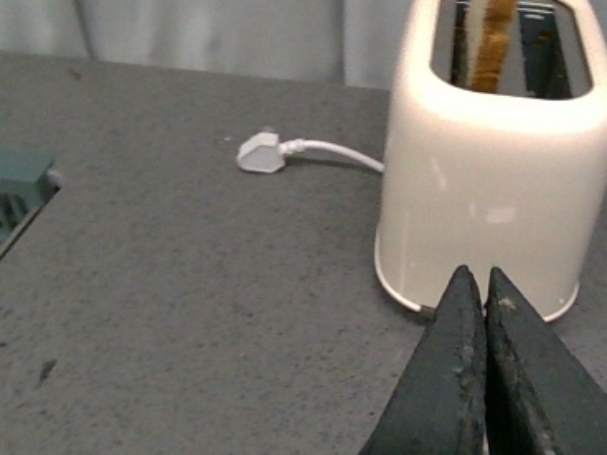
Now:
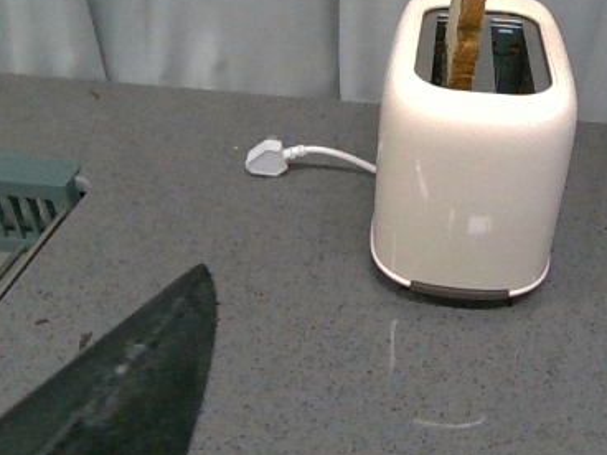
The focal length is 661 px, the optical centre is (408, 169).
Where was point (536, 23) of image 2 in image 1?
[571, 9]
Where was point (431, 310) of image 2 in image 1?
hidden
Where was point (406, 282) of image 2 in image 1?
[415, 307]
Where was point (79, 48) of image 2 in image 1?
[59, 23]
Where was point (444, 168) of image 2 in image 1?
[463, 184]
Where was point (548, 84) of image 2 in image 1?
[587, 87]
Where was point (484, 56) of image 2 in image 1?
[512, 51]
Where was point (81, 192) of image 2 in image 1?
[55, 187]
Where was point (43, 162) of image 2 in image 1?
[13, 153]
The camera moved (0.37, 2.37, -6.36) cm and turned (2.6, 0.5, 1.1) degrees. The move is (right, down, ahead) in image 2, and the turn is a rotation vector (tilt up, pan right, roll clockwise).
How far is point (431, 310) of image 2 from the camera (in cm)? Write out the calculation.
Match in image 1: hidden, so can't triangulate
Depth: about 47.9 cm
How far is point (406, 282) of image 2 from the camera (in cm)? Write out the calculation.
Match in image 1: (415, 307)
Lens distortion: small
Corrected for the turn = (415, 307) rotated by (-2.6, -0.5, -1.1) degrees = (412, 339)
Parallax in y = 339 - 282 = 57 px
Pixels from centre = 339 - 169 = 170 px
Depth = (focal length * move down - pixels from centre * move ahead) / parallax = (661 * 2.37 - 170 * (-6.36)) / 57 = (1566.57 - (-1081.2)) / 57 = 2647.77 / 57 = 46.5 cm
